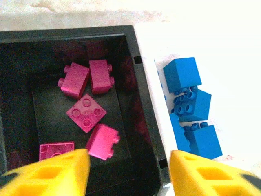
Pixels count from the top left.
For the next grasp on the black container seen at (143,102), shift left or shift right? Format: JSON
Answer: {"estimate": "right"}
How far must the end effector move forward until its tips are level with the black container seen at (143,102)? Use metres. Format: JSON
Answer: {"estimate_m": 0.051}
